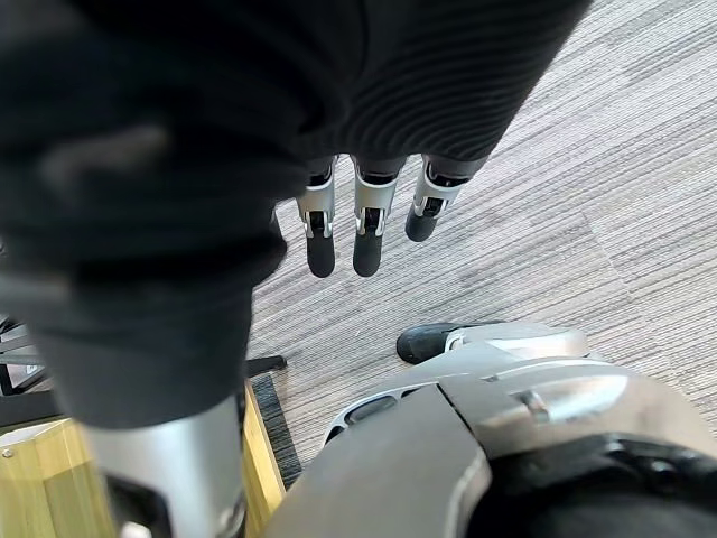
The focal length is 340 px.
the spot at [234, 522] vs the spot at [579, 285] nearer: spot at [234, 522]
the spot at [443, 225] camera range (centimeters): 52.6
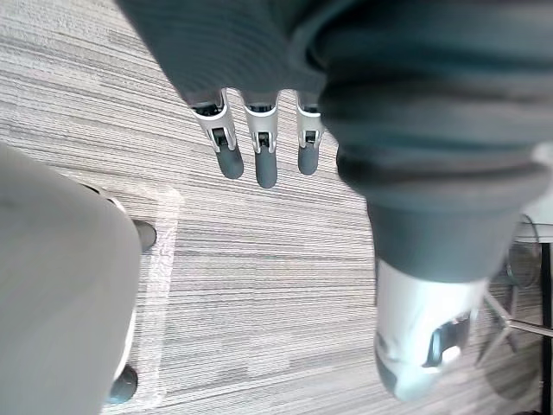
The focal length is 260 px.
the spot at [40, 226] vs the spot at [193, 282] nearer: spot at [40, 226]
the spot at [174, 146] camera range (centimeters): 49.1
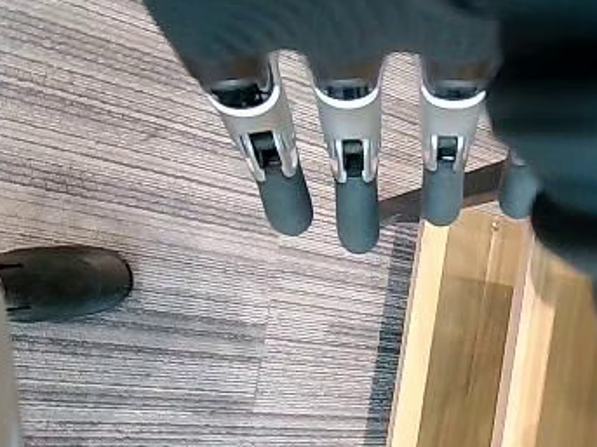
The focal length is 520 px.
the spot at [270, 63] vs the spot at [33, 206] nearer: spot at [270, 63]
the spot at [94, 204] camera range (centimeters): 51.2
